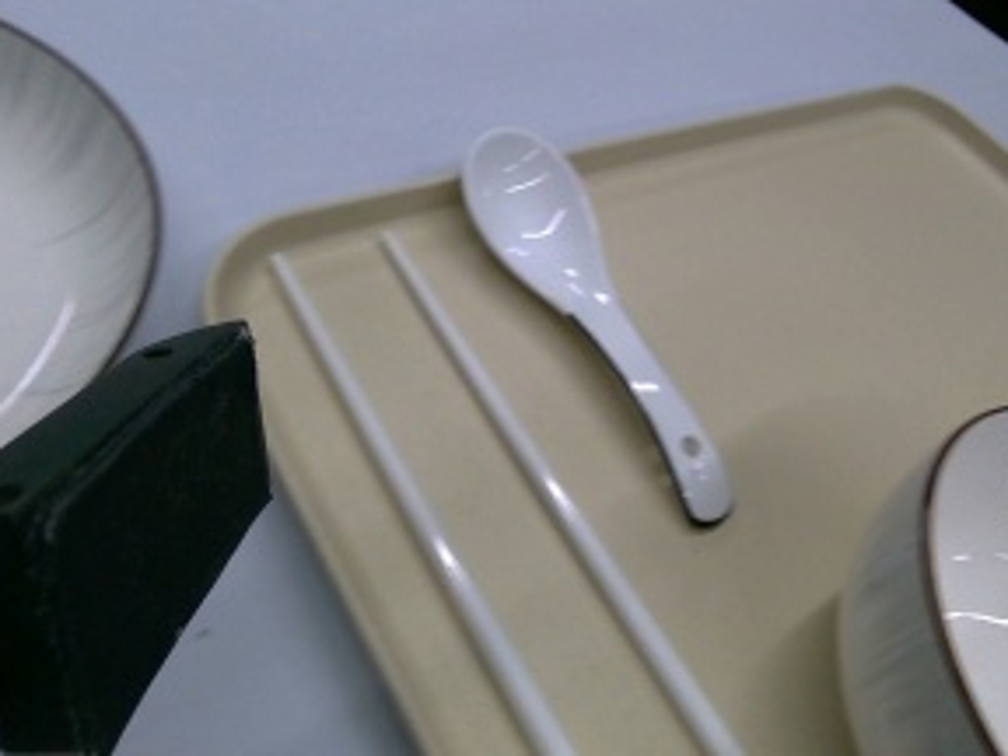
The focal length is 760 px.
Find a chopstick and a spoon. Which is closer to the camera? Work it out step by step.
Chopstick: pixel (495, 645), depth ≈ 16.6 cm
Spoon: pixel (530, 215), depth ≈ 23.7 cm
Compare the depths: 16.6 < 23.7
Closer: chopstick
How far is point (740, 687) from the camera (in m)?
0.180
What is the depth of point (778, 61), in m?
0.398
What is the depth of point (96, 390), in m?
0.073
